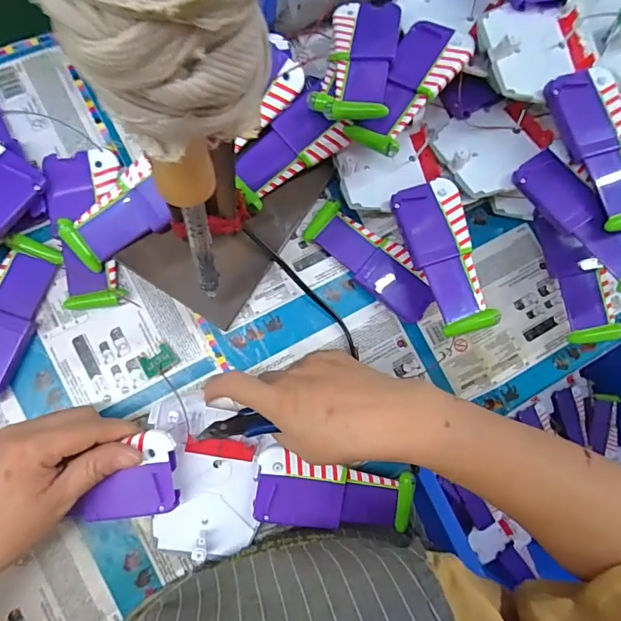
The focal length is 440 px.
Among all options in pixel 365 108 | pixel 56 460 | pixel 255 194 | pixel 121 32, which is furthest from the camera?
pixel 255 194

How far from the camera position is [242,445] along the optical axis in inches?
12.70

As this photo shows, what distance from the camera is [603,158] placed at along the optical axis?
311mm

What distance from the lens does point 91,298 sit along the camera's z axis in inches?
12.79

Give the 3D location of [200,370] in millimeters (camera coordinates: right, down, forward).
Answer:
(-86, 47, 343)

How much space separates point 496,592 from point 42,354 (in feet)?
1.203

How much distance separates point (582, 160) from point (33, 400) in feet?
1.421

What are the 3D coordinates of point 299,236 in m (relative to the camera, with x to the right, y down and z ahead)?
(-0.009, -0.062, 0.366)

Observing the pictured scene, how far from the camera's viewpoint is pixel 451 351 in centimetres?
36.8

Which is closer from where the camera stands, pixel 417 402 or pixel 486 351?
pixel 417 402

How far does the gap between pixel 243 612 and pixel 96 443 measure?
0.136m

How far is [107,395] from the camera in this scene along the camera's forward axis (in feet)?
1.085

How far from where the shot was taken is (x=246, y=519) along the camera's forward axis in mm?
318

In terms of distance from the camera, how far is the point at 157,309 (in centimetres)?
34.4

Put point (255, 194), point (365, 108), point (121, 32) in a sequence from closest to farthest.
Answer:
point (121, 32) → point (365, 108) → point (255, 194)

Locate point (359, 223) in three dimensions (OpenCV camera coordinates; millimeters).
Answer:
(41, -74, 372)

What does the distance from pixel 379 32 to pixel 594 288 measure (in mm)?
261

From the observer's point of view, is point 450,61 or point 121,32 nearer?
point 121,32

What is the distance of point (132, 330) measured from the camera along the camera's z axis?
1.110 feet

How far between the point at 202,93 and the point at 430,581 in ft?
0.795

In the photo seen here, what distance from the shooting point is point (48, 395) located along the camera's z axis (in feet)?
1.067

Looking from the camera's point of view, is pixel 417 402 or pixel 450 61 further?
pixel 450 61

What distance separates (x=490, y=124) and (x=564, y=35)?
0.077 meters
